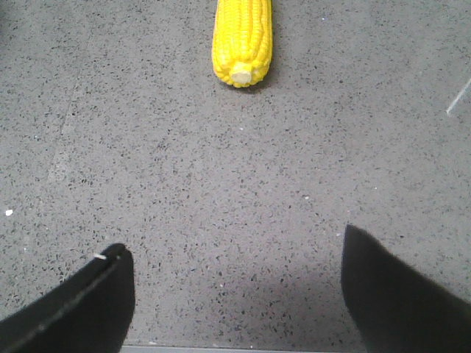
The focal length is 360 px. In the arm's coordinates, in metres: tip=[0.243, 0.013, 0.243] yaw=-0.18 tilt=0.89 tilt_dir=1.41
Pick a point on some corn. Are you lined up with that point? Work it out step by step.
Corn: at (243, 38)
Where the gripper would land if it went straight down: (246, 324)
Offset right in the picture ≈ 0.004 m
Offset up in the picture ≈ 0.204 m
Picture right, in the arm's axes = (cos(yaw), sin(yaw)) = (cos(-0.18), sin(-0.18)) = (0.984, -0.179)
Picture up, in the arm's axes = (-sin(yaw), cos(yaw)) = (0.179, 0.984)
Move = offset right × picture right + offset up × picture up = 0.004 × (0.984, -0.179) + 0.204 × (0.179, 0.984) = (0.040, 0.200) m
Target = tip + move = (0.243, 0.013) + (0.040, 0.200) = (0.283, 0.213) m
Distance to move = √(0.040² + 0.200²) = 0.204 m
Lined up (within 0.02 m)? 0.204 ≥ 0.02, so no
